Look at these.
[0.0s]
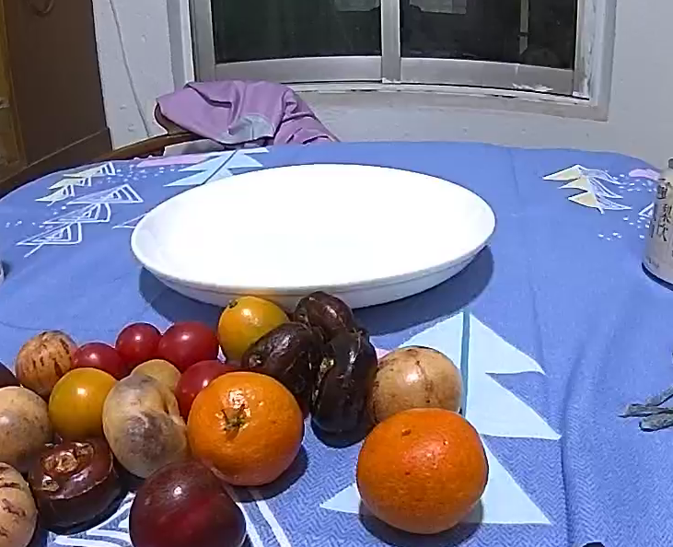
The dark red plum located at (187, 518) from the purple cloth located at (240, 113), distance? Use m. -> 1.16 metres
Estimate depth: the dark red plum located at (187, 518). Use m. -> 0.16 metres
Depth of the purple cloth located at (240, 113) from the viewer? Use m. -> 1.22 metres
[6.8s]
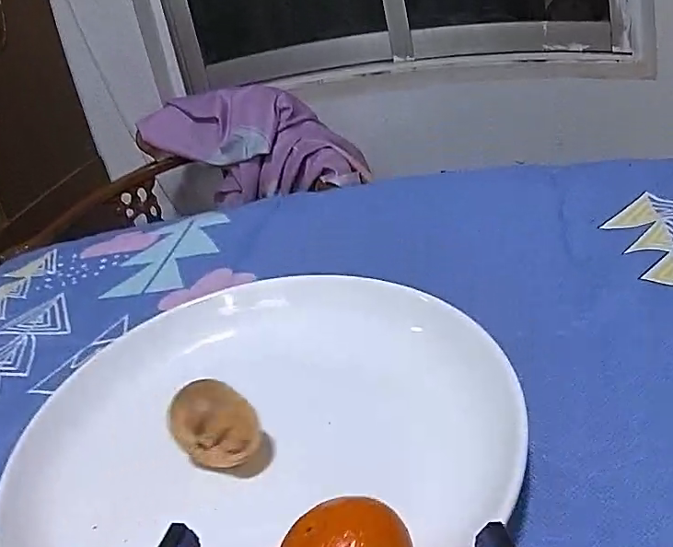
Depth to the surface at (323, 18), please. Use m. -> 1.32 metres
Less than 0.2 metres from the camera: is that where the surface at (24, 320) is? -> No
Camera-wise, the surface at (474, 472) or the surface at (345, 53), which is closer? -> The surface at (474, 472)
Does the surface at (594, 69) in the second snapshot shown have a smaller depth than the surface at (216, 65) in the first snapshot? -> Yes
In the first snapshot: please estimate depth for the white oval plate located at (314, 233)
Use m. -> 0.44 metres
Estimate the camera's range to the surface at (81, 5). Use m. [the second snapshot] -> 1.21 metres
